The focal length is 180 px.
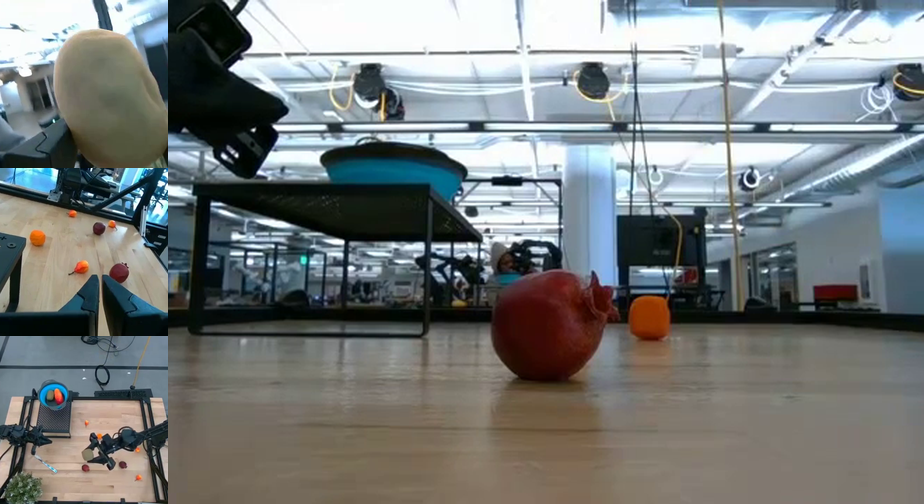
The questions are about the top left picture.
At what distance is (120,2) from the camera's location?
320.2cm

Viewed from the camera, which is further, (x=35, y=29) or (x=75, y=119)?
(x=35, y=29)

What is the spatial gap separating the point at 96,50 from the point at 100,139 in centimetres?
3.9

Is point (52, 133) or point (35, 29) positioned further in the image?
point (35, 29)

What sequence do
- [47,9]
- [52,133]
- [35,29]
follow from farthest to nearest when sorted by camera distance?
[35,29], [47,9], [52,133]

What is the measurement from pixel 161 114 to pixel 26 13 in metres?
4.00

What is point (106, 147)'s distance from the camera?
3.02 inches

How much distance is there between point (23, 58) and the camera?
14.650ft

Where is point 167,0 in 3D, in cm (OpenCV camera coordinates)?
(129.3, -128.4, 264.2)

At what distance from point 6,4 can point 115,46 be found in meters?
3.87

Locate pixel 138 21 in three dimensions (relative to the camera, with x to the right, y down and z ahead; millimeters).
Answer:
(1000, -1147, 3188)

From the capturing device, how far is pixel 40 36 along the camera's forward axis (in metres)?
4.08

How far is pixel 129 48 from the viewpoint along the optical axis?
0.254 feet

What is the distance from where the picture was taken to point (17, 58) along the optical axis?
14.508 feet

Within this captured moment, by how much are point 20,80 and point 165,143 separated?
16.120 ft

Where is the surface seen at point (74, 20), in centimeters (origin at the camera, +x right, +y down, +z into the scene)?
(-20.2, -139.4, 396.8)

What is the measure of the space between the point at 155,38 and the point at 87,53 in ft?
10.69

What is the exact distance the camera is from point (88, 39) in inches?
3.06

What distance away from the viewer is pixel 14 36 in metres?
3.93

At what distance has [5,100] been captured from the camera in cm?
437.0

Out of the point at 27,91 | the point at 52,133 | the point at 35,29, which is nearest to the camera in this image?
the point at 52,133

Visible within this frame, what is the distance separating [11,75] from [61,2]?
226.4cm

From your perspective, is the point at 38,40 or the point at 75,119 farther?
the point at 38,40
